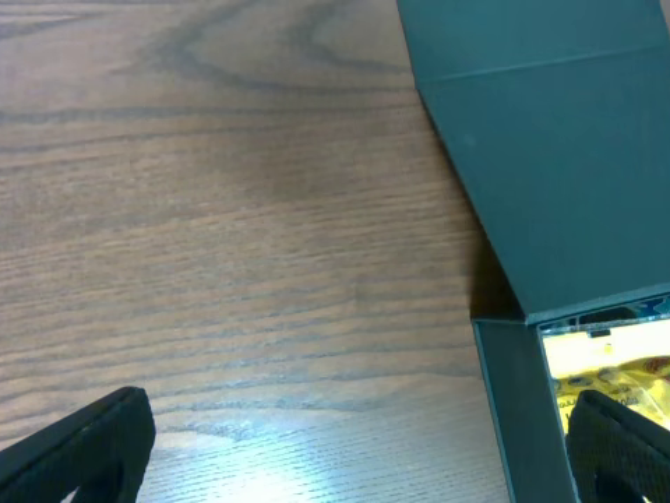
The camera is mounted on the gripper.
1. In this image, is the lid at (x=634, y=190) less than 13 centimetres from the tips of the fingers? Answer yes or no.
no
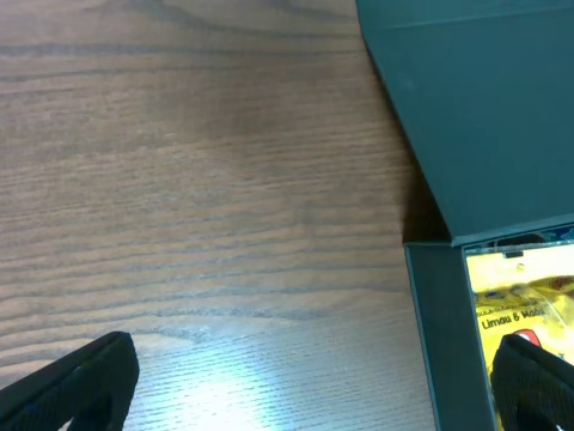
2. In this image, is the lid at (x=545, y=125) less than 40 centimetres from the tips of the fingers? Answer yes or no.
yes
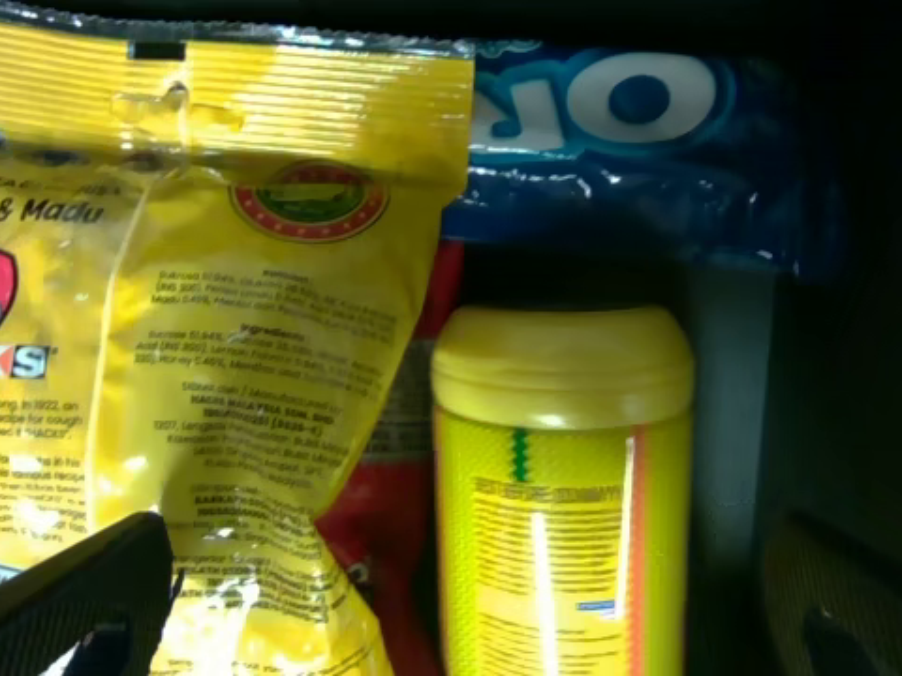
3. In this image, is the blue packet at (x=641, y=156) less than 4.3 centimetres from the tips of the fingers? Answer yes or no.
no
